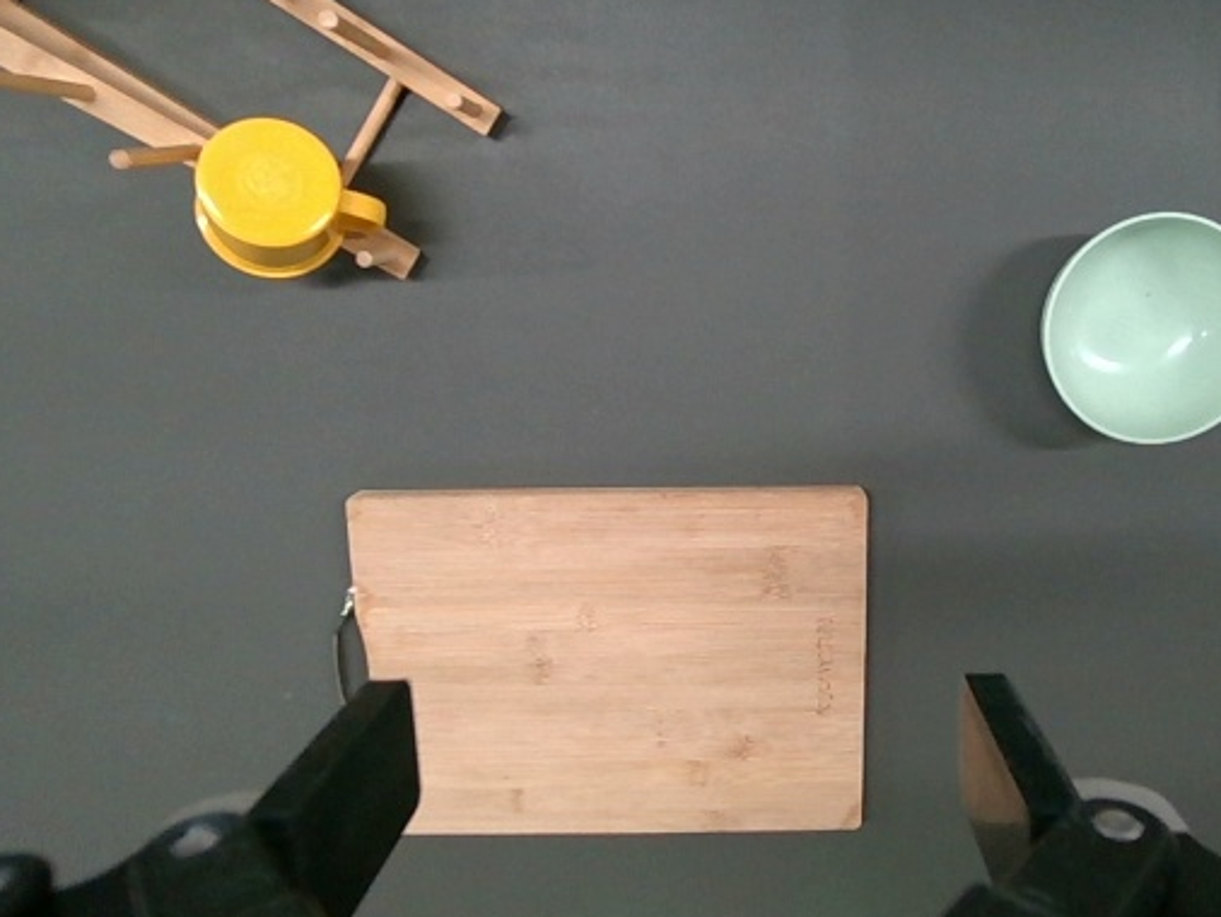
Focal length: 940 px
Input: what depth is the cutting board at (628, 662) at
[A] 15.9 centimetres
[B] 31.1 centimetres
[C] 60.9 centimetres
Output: C
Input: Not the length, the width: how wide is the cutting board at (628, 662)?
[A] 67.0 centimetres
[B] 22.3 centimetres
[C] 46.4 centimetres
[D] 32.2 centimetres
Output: D
